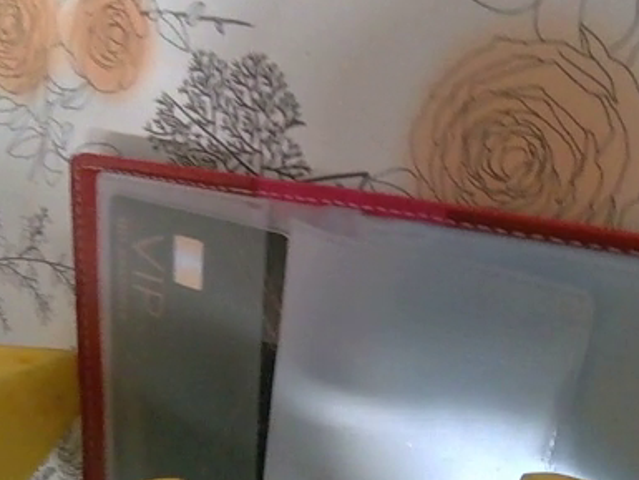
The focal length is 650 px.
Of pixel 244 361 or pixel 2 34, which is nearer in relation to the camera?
pixel 244 361

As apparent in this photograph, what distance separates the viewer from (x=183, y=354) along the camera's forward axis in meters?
0.15

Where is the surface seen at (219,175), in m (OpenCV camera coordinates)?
(-0.021, -0.014, 0.140)

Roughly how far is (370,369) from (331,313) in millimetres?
13

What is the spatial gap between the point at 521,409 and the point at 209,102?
0.09m

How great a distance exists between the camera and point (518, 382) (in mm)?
105

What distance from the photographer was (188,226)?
142 mm

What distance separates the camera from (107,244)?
0.16 meters

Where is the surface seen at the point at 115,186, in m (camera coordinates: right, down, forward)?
(-0.048, -0.012, 0.154)

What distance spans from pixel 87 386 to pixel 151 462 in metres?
0.03

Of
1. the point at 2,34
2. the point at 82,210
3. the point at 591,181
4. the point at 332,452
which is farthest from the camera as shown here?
the point at 2,34

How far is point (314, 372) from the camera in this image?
0.13 m

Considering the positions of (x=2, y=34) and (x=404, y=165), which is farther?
(x=2, y=34)

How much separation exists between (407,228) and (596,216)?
0.102 feet

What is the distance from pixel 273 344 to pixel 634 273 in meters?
0.07

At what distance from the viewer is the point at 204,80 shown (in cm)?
14.4

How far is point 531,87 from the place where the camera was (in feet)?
0.34

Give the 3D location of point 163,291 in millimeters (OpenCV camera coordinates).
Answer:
(-36, 12, 150)

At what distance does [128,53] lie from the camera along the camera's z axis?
157 mm

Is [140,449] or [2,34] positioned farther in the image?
[2,34]

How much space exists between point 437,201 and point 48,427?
126 millimetres

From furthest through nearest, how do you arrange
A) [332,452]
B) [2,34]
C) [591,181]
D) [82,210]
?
[2,34]
[82,210]
[332,452]
[591,181]

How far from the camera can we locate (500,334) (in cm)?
10.5
